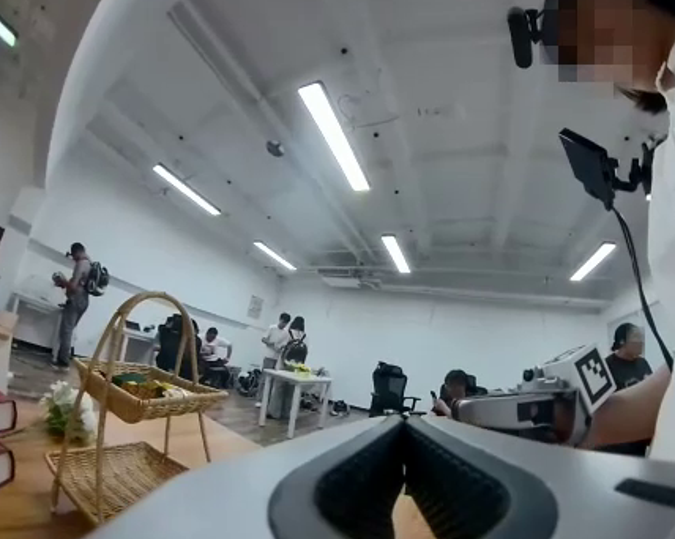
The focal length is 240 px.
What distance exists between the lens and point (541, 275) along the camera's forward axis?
3.851 m

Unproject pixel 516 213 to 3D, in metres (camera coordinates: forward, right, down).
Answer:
(3.325, 2.967, -1.066)

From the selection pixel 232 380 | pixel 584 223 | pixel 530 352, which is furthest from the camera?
pixel 232 380

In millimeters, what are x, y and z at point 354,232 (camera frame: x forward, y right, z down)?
(4636, 306, -719)

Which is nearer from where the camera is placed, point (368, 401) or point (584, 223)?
point (584, 223)

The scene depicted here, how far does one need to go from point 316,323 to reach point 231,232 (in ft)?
9.518

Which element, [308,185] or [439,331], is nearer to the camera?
[308,185]

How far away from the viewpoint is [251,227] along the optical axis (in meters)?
5.403

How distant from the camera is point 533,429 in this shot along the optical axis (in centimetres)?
15.2

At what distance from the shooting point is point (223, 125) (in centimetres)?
305.3

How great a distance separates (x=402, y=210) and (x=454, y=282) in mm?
2090

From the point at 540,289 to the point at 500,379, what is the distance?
7.190 feet

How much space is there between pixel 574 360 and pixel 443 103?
2.986 m

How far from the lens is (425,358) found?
14.698 feet

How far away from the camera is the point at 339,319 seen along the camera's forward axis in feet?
18.565

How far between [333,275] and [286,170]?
106.71 inches

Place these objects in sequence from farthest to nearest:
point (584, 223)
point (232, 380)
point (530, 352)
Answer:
point (232, 380) → point (530, 352) → point (584, 223)

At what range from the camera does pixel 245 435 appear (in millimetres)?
2400

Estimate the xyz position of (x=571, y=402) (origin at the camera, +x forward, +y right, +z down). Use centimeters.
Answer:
(14.0, 22.8, 13.0)

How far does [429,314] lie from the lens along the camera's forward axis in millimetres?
4872

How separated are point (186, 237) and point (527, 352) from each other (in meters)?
7.398

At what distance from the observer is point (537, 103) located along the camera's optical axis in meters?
1.750
